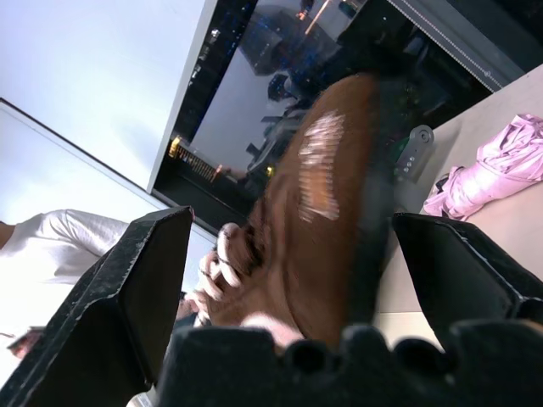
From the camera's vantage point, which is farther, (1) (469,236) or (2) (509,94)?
(2) (509,94)

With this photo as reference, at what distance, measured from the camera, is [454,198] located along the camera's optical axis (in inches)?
15.07

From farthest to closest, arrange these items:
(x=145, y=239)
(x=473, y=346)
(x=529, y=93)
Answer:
(x=529, y=93), (x=145, y=239), (x=473, y=346)

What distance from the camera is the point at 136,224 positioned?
77mm

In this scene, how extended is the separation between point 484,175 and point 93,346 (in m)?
0.386

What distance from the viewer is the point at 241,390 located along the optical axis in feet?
0.137

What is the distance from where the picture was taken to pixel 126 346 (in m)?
0.062

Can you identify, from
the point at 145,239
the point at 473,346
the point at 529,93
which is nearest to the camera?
the point at 473,346

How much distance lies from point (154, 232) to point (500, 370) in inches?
2.54

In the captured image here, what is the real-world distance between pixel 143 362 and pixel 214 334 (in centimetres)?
2.6

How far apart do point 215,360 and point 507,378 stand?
38 millimetres

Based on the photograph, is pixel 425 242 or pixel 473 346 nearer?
pixel 473 346

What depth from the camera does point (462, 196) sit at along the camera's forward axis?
37.2 centimetres

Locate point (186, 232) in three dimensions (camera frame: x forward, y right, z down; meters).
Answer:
(0.098, -0.024, 0.009)

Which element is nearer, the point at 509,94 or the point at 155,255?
the point at 155,255

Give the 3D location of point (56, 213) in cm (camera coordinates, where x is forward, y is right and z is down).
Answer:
(98.0, -62.4, 3.2)

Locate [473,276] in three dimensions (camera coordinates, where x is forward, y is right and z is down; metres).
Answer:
(0.068, 0.042, 0.015)

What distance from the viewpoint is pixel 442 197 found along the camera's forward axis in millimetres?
398

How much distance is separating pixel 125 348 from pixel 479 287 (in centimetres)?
7.0

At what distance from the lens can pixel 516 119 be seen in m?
0.342

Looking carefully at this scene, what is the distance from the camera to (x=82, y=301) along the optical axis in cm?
5.8

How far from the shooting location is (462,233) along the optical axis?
73 mm
